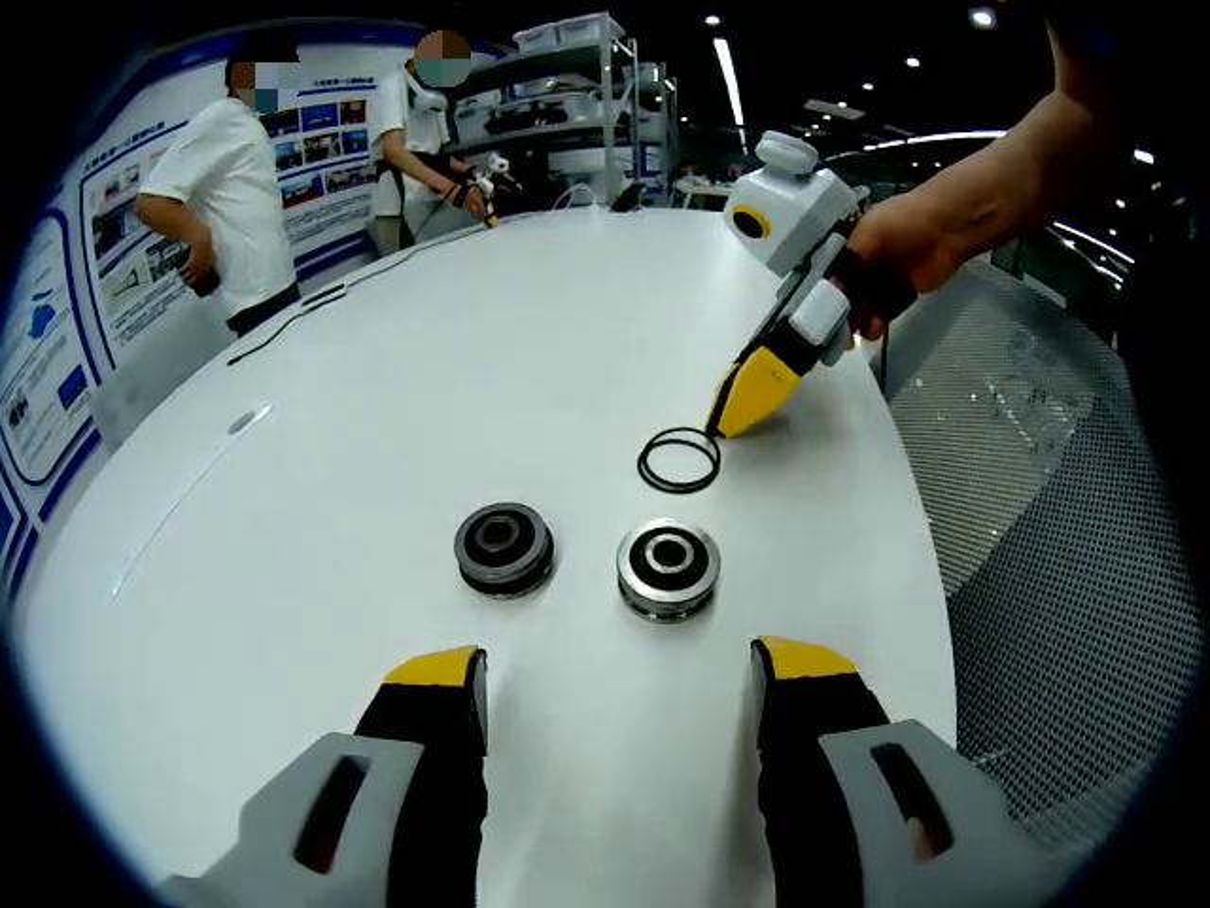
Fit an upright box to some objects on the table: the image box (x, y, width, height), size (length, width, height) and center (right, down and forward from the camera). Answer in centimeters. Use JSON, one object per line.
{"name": "silver metal bearing", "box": [616, 518, 104, 104], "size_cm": [4.0, 3.8, 2.1], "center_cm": [2.5, 4.9, 15.7]}
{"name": "dark metal bearing", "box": [454, 503, 100, 95], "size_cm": [4.1, 4.0, 2.1], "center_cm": [-4.4, 4.5, 16.8]}

